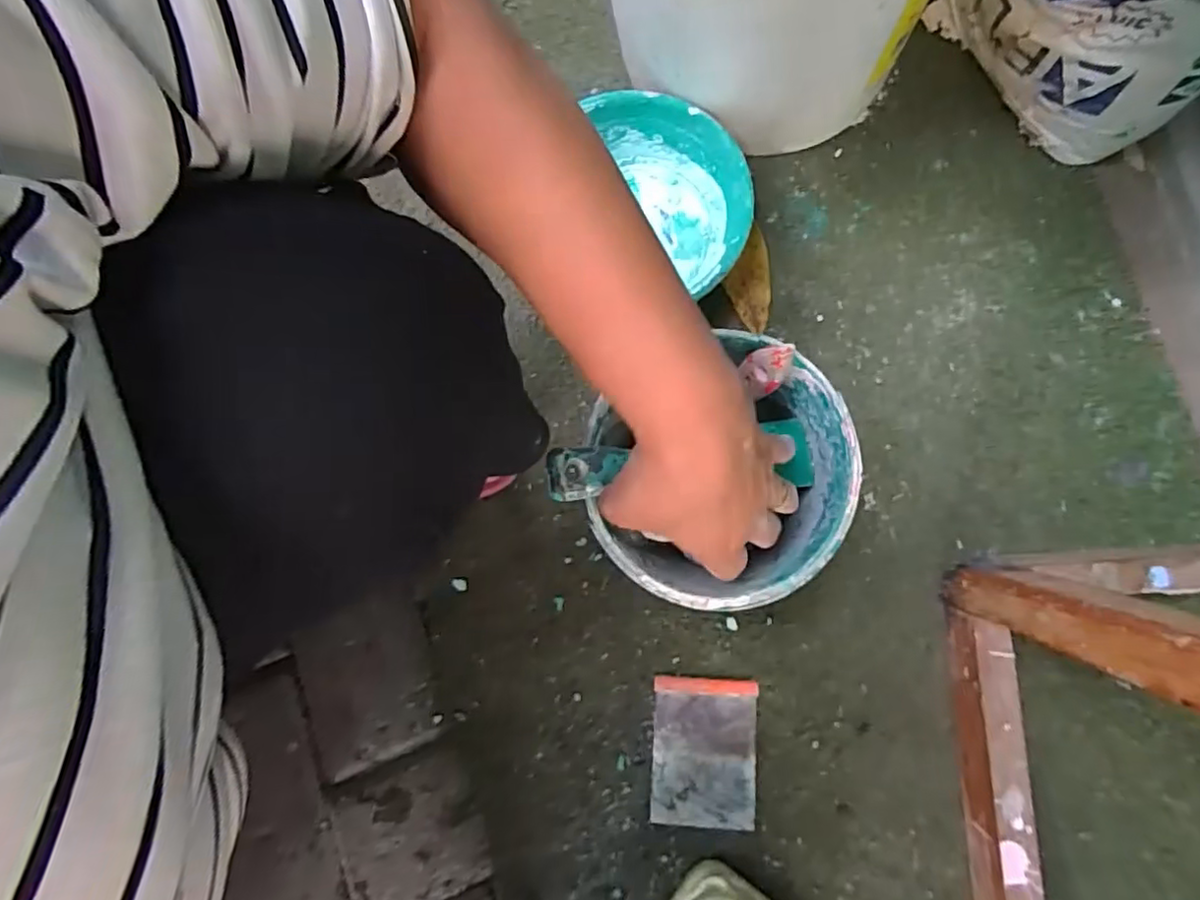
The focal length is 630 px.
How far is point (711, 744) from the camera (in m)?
0.486
